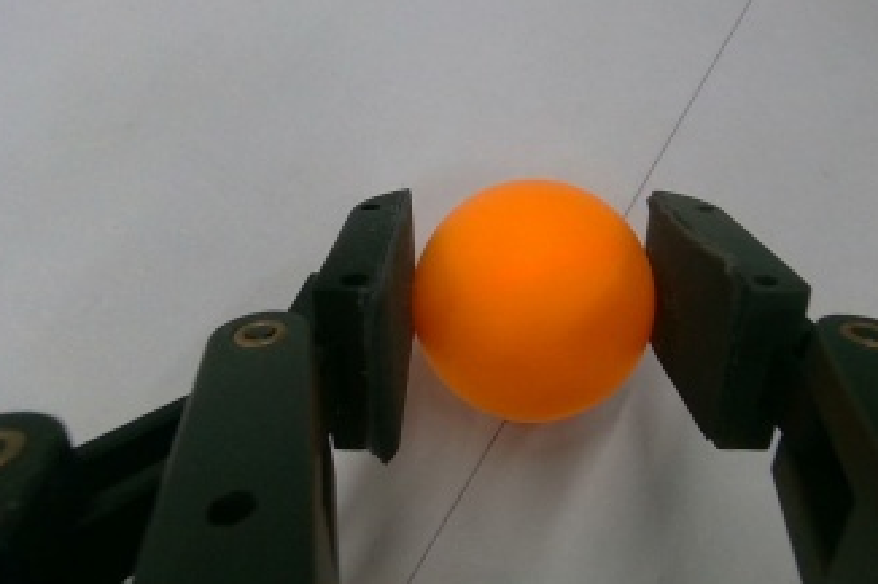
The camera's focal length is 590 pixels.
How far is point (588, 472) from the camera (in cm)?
10.9
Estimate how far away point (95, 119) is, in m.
0.122
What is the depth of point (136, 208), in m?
0.117
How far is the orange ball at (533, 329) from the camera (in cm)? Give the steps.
Actual size ≈ 3.7 cm
Edge pixels: (533, 181), (533, 421)
Size in the image = 421 − 181 = 240 px
Depth = focal length × actual size ÷ size in the image = 590 × 3.7 ÷ 240 = 9.1 cm
